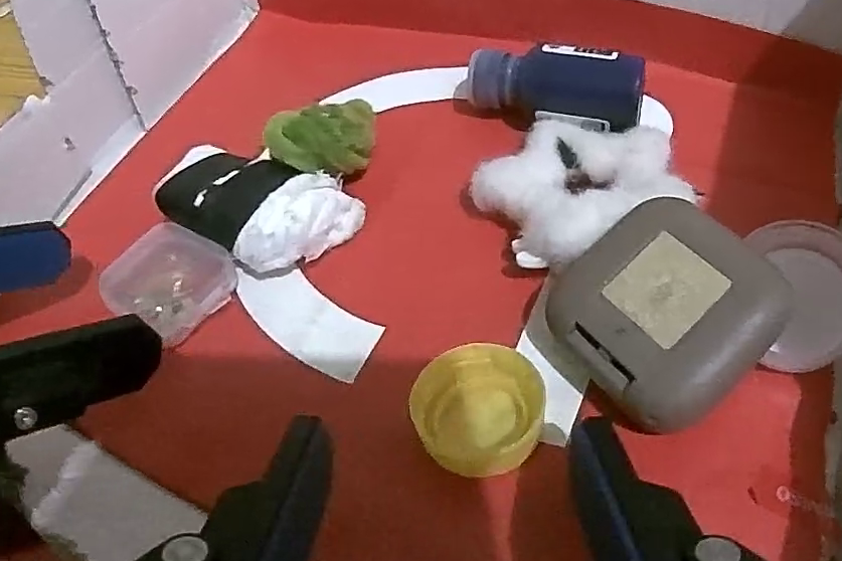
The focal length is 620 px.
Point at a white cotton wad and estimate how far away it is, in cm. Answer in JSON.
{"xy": [576, 197], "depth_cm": 16.5}
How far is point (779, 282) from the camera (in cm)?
12.7
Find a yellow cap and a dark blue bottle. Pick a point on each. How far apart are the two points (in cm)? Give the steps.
Yellow cap: pixel (476, 408), depth ≈ 14.1 cm
Dark blue bottle: pixel (556, 86), depth ≈ 18.9 cm
Gap in the image plane ≈ 9.5 cm
Depth gap = 18.9 − 14.1 = 4.8 cm
Distance = √(gap in the image plane² + depth gap²) = √(9.5² + 4.8²) = 10.6 cm
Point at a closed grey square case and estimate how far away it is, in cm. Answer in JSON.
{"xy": [667, 313], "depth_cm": 13.1}
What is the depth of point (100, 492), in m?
0.138
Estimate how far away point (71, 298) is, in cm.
18.0
